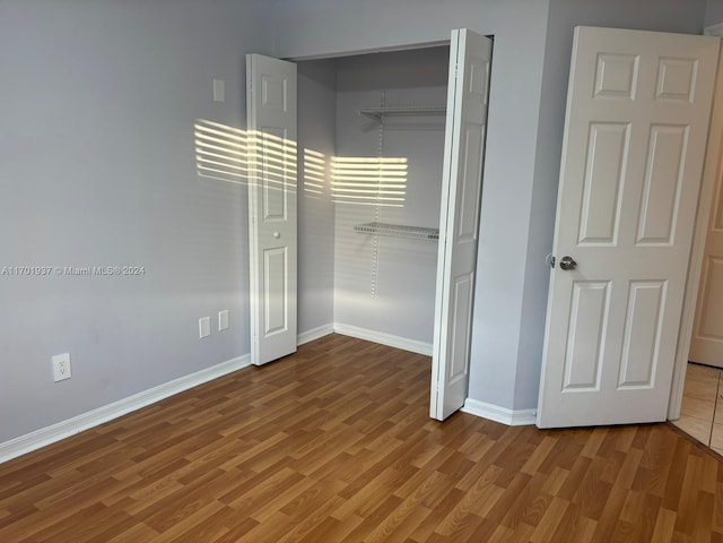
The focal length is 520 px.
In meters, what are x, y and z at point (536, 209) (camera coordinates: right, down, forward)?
(0.91, -0.32, 2.69)

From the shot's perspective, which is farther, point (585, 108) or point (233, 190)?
point (233, 190)

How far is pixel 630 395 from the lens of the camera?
2.86 meters

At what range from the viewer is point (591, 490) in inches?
91.4

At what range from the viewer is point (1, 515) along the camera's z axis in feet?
6.65

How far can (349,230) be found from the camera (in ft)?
13.9

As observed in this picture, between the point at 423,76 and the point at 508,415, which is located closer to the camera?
the point at 508,415

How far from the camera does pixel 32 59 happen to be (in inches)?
89.7

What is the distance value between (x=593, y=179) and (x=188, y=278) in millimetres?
2336

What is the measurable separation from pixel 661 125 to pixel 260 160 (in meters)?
2.30

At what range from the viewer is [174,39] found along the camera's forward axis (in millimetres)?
2865

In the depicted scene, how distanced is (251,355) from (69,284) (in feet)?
4.50

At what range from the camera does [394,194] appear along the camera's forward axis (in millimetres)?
3957

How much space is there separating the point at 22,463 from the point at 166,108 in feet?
6.28

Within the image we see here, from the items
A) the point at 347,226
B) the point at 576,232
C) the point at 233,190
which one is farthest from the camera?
the point at 347,226

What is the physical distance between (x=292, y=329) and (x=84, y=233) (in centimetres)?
165

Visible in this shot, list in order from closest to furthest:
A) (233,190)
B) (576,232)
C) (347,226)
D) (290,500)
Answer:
(290,500) < (576,232) < (233,190) < (347,226)

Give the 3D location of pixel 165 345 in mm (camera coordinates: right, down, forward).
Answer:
(-1164, 439, 3070)

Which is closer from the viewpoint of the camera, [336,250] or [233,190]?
[233,190]

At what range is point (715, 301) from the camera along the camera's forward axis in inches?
152

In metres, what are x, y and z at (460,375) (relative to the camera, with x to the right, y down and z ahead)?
(0.57, 0.60, 2.98)

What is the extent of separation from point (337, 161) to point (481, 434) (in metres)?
2.40

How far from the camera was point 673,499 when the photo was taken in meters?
2.26
